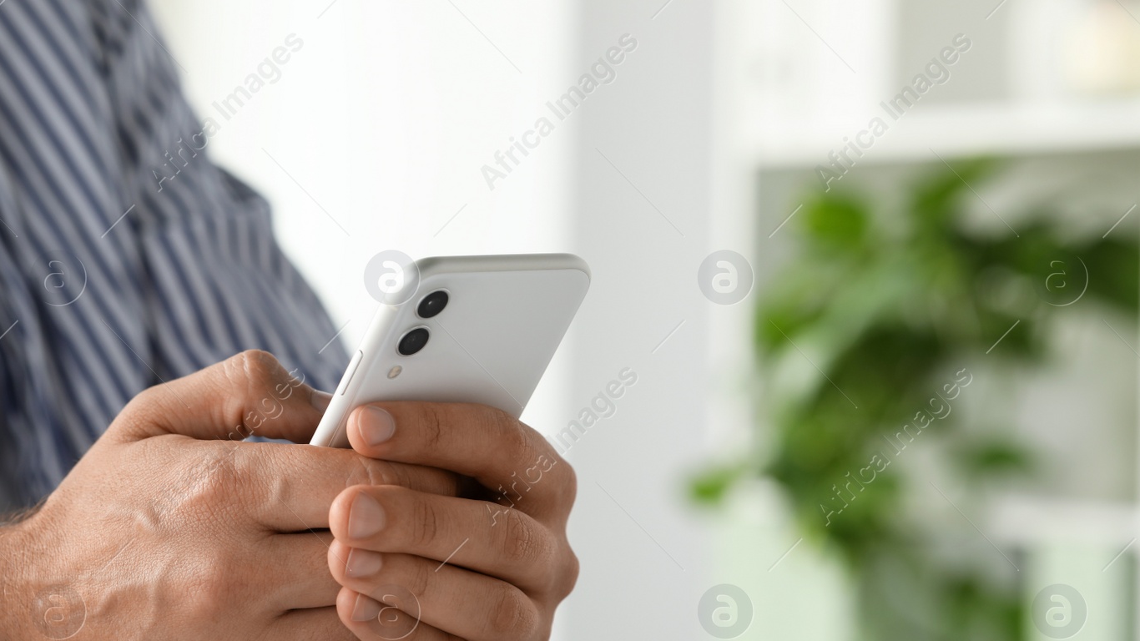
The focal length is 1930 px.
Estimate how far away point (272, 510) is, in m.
0.627
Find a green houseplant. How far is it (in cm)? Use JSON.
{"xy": [897, 387], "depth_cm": 163.9}
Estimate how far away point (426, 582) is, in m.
0.633
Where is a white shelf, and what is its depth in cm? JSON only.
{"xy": [952, 131], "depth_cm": 159.9}
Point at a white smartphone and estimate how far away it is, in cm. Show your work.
Position in the image: (463, 334)
Endpoints: (311, 441), (589, 270)
Span in pixels = √((589 − 311)² + (441 − 270)²) = 326 px
True span ≈ 10.7 cm
Depth = focal length × true span / span in pixels = 1930 × 10.7 / 326 = 63.3 cm
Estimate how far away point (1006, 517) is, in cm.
157.3
